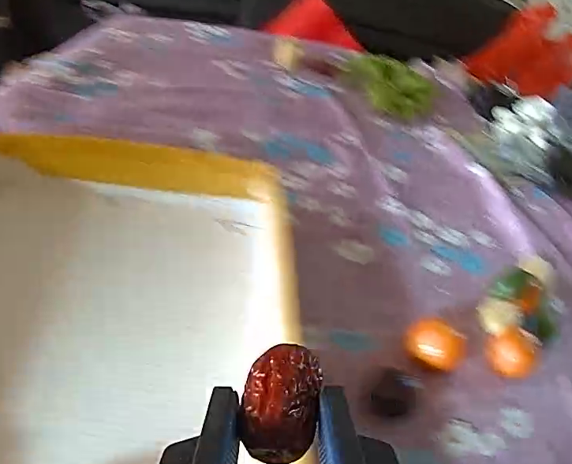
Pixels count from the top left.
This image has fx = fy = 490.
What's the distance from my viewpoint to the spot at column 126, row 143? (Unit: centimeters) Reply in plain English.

From the viewpoint of this photo, the spot at column 126, row 143 is 33.5 cm away.

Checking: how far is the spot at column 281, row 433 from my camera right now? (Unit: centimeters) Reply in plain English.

In this image, the depth of the spot at column 281, row 433 is roughly 10.6 cm.

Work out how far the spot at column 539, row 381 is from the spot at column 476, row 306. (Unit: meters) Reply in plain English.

The direct distance between the spot at column 539, row 381 and the spot at column 476, row 306 works out to 0.076 m.

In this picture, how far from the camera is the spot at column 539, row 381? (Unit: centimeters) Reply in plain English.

Measured from the camera, the spot at column 539, row 381 is 29.5 cm away.

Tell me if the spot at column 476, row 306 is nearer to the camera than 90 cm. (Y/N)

Y

